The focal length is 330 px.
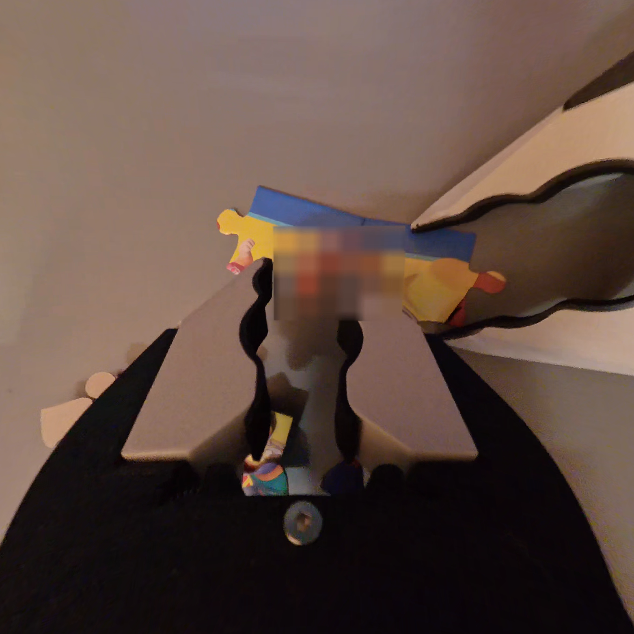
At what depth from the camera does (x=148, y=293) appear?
0.538 ft

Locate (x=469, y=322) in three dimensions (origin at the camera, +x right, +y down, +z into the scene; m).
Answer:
(0.070, 0.002, 0.153)

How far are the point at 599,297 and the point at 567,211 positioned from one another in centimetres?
4.1

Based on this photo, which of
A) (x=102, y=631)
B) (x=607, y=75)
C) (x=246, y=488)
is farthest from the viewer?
(x=246, y=488)

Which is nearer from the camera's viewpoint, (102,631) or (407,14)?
(102,631)

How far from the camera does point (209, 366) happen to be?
83mm

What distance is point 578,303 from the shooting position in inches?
4.22

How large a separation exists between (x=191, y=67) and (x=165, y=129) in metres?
0.04

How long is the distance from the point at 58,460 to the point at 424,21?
223mm

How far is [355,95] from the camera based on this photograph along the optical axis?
0.16m

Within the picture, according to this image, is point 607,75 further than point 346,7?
No

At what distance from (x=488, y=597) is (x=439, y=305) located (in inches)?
4.77

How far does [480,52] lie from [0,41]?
0.26 metres

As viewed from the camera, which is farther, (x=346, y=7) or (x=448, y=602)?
(x=346, y=7)

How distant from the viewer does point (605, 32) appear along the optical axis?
151mm

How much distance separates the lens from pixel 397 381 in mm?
81

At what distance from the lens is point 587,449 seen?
149mm

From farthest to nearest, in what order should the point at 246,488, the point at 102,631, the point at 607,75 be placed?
the point at 246,488
the point at 607,75
the point at 102,631

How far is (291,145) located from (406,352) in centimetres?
12.6

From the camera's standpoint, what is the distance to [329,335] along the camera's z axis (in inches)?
6.21

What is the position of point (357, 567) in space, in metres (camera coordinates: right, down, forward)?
(0.005, 0.035, 0.048)

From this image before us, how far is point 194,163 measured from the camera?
16.4 centimetres

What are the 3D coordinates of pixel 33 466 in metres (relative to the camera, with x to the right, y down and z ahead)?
(-0.145, 0.075, 0.167)
